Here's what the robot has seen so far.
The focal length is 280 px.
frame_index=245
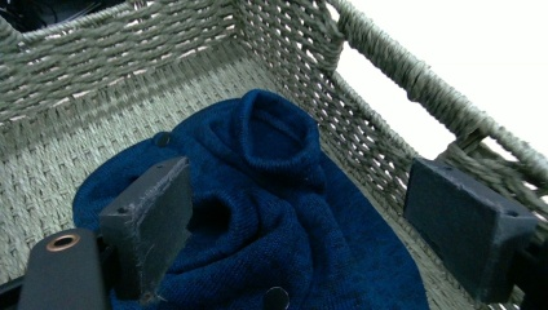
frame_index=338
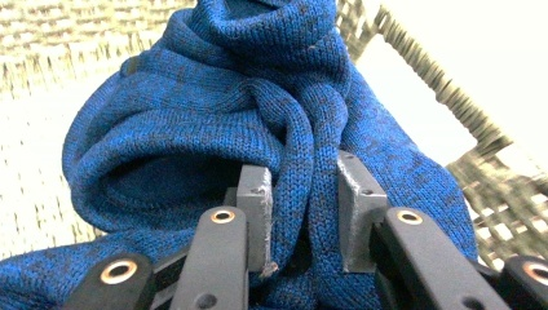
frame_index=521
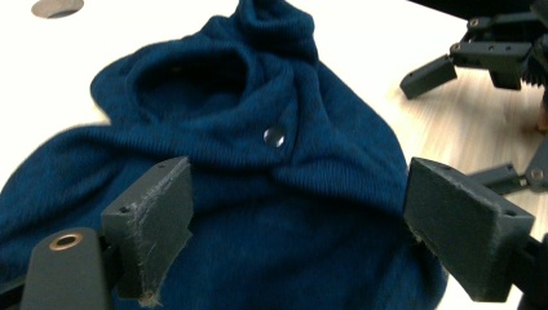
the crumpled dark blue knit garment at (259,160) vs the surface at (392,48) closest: The crumpled dark blue knit garment at (259,160).
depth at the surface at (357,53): 11 in.
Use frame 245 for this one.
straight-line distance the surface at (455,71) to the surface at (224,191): 11 in.
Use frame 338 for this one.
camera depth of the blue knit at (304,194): 3 in.
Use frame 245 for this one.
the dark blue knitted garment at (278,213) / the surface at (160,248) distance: 4 in.
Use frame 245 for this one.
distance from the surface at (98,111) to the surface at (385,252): 10 in.
